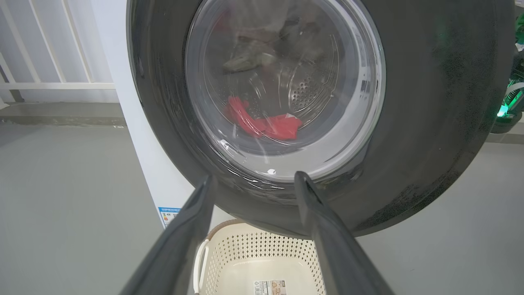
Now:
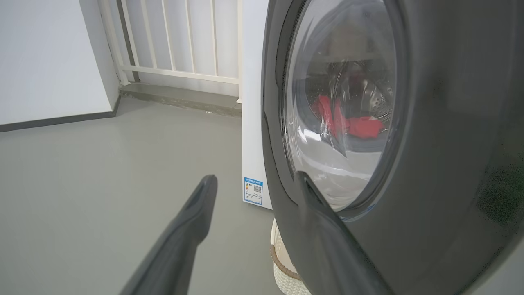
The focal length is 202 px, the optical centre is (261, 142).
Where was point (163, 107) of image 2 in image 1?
[58, 130]
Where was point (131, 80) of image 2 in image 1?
[9, 101]
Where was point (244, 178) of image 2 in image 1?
[159, 209]
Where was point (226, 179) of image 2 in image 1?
[143, 209]
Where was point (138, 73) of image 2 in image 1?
[18, 91]
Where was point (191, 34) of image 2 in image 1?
[78, 36]
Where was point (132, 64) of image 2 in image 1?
[6, 81]
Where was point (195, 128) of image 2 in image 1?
[101, 150]
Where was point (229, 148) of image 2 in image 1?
hidden
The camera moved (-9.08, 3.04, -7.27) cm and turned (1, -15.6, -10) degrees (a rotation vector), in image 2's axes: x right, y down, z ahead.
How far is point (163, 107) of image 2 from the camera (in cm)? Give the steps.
Same point in image 1: (58, 130)
Lens distortion: too large to triangulate
Depth by eye ≈ 145.1 cm
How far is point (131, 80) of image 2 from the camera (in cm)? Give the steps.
Same point in image 1: (9, 101)
Lens distortion: too large to triangulate
Depth by eye ≈ 161.4 cm
